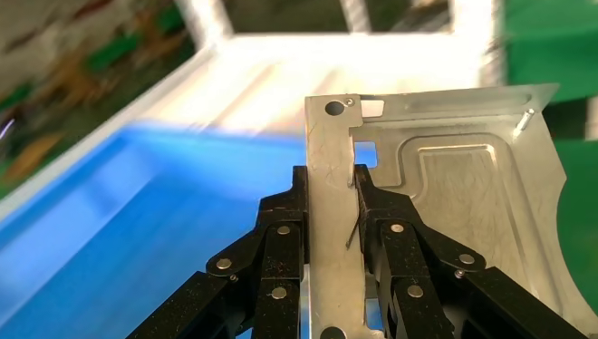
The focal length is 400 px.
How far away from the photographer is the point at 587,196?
0.621 meters

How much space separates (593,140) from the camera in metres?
0.715

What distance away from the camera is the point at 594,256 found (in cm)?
53.6

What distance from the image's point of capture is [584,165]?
0.674 metres
